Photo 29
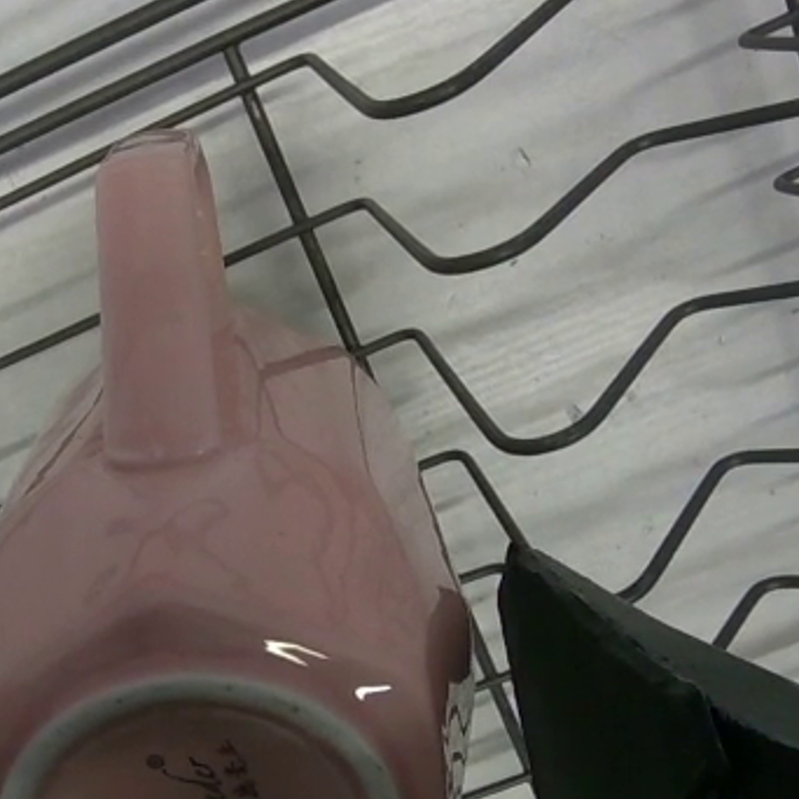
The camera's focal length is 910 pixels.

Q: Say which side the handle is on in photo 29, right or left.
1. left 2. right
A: 1
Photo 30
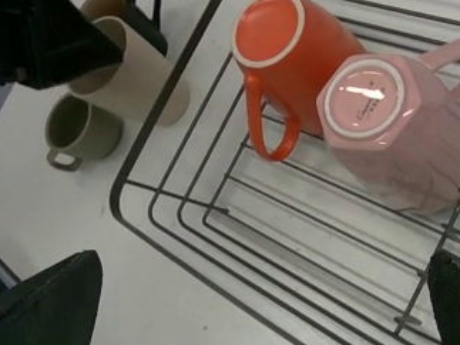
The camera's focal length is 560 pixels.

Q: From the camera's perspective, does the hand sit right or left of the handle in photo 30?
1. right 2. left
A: 2
